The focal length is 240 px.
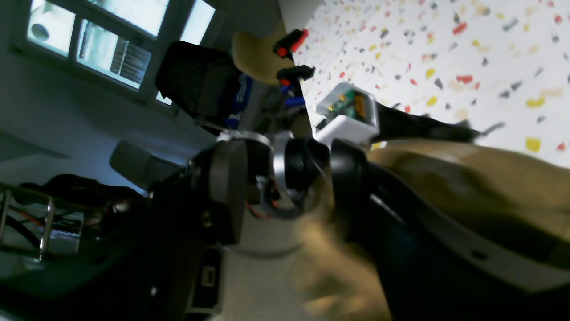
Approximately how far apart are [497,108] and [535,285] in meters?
0.223

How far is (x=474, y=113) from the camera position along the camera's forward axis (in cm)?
22.0

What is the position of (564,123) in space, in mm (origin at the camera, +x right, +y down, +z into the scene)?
(196, -26, 167)

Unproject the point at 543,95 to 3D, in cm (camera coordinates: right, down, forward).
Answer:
(19.6, -5.0, 18.3)

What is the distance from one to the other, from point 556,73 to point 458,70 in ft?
0.253

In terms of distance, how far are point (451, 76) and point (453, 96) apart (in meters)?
0.026

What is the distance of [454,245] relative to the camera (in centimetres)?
5.4

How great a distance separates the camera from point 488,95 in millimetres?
215

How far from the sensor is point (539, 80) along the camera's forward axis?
18.8 centimetres

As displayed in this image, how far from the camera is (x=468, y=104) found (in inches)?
8.91

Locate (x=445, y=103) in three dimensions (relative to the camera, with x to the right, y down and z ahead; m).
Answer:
(0.161, -0.058, 0.244)

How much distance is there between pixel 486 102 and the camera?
214mm

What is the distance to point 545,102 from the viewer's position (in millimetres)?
180

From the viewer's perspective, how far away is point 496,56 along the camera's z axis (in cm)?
22.0

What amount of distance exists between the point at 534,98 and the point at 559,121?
27 millimetres

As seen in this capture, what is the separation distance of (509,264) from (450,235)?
11 millimetres

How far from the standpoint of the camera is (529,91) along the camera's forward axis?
191 mm
